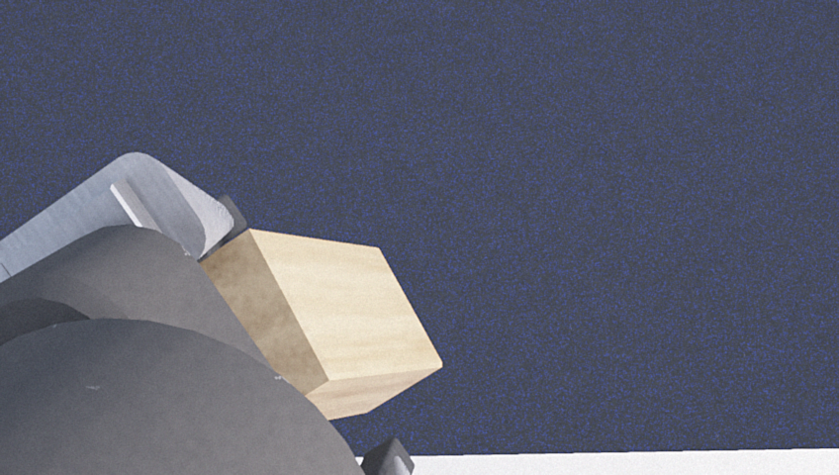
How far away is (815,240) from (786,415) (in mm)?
293

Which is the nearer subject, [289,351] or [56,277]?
[56,277]

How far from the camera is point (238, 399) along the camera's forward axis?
151 millimetres

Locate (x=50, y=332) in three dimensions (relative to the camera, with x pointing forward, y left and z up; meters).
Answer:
(0.161, 0.046, -0.012)

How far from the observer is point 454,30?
206.1cm

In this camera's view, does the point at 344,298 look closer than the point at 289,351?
No

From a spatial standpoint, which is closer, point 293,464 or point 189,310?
point 293,464

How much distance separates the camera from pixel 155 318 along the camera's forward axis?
17.6 cm

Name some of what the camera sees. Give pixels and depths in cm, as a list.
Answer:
- block (325, 318): 25.0 cm

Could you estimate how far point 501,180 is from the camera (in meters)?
1.864

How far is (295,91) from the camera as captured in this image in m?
1.975

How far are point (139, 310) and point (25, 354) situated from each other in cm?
2.4

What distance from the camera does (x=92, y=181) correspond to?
20.7 cm

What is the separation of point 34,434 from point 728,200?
1782mm

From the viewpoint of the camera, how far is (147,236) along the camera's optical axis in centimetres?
19.5

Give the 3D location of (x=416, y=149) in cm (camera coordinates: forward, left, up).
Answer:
(190.1, 0.5, 12.9)

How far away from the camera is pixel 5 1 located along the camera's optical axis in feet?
6.895

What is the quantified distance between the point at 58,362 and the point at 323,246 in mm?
127
